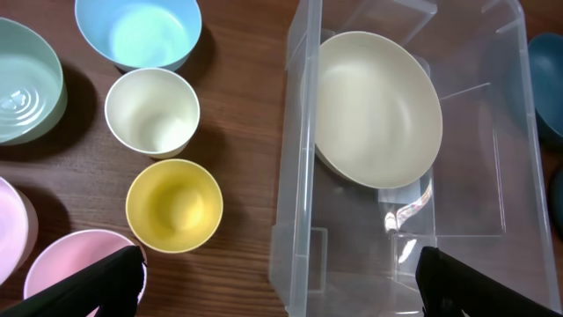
Q: lateral offset of the blue bowl at (143, 32) from the end effector's fingertips. Give it in centimeters. Return JSON. Use signs: + is right.
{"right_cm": -16.4}
what's the in-plane offset to the green bowl at (32, 82) from the tool tip's line
Give it in centimeters. Return JSON. Use signs: + is right and up.
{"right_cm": -25.7, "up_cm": 1.5}
How far are you from the yellow cup? Measure from the fingertips. Give it in centimeters. Return JSON.
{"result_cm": 24.3}
Should you shift left or right to be lined up with the container at (353, 230)? Return JSON.
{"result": "right"}
vertical offset of the blue bowl at (143, 32) from the tool axis in the gripper's frame in centimeters? Return JSON. Positive means up.
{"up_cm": 6.0}
Forward gap along the approach axis between gripper tips and the green bowl at (32, 82) in centimeters? Return JSON.
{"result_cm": 22.4}
